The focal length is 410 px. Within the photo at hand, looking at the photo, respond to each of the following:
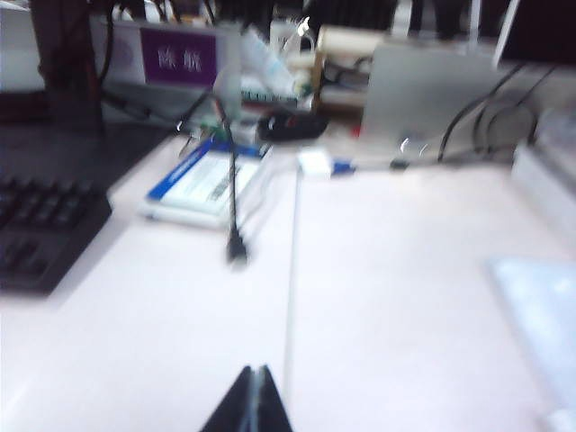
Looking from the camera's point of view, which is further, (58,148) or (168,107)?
(168,107)

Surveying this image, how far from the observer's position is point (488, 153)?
0.654 metres

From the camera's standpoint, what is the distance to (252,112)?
675 millimetres

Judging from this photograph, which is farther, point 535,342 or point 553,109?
point 553,109

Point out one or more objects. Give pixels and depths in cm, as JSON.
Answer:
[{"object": "blue-and-white booklet", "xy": [209, 183], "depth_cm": 48.3}]

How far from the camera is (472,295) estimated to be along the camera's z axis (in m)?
0.387

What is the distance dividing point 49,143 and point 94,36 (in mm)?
162

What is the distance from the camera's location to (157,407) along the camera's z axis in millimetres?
270

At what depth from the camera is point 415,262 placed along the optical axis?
16.65 inches

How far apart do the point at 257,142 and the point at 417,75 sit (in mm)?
261

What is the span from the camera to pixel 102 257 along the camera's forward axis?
1.280 ft

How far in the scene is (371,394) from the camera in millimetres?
289

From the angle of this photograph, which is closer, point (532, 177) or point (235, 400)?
point (235, 400)

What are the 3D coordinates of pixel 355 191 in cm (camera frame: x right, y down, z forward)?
(8.1, -3.5, 54.5)

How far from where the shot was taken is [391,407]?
28.2 cm

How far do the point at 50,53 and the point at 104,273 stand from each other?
0.358 m

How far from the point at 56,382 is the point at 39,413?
2.3 cm

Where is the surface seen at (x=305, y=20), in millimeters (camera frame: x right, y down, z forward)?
(24, -486, 1012)
